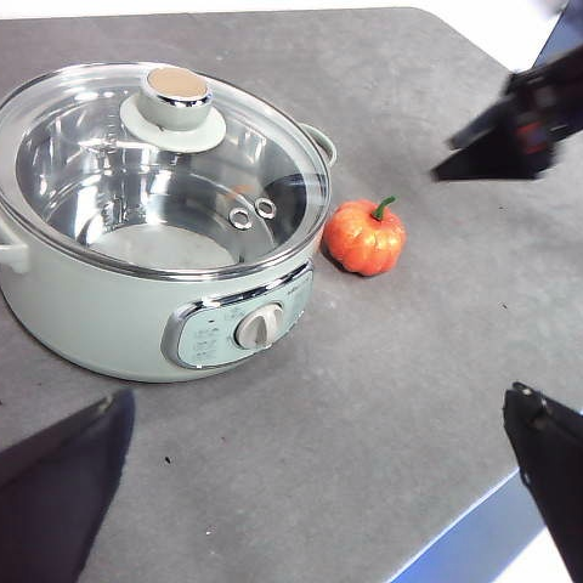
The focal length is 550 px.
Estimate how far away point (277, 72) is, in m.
0.813
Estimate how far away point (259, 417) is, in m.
0.441
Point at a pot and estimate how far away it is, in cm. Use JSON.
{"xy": [150, 232], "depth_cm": 51.7}
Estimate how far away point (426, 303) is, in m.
0.581
